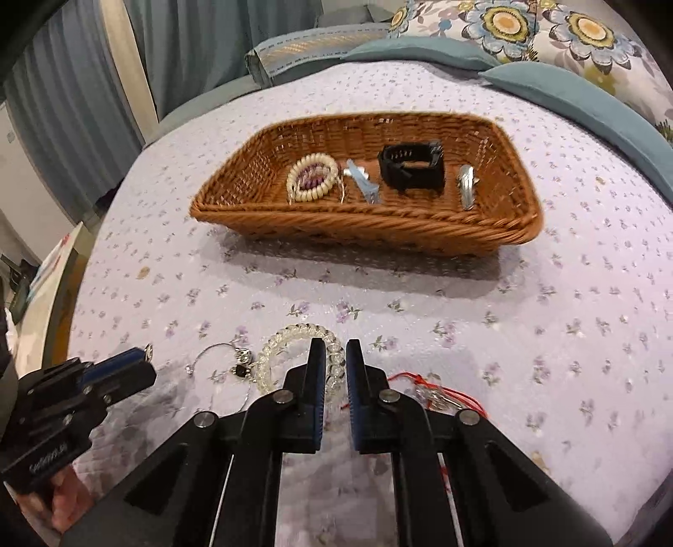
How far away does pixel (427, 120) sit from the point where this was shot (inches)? 9.1 in
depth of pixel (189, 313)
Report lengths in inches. 7.8 in
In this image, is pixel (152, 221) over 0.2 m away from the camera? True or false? true
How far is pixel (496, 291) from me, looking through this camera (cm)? 16.1 cm
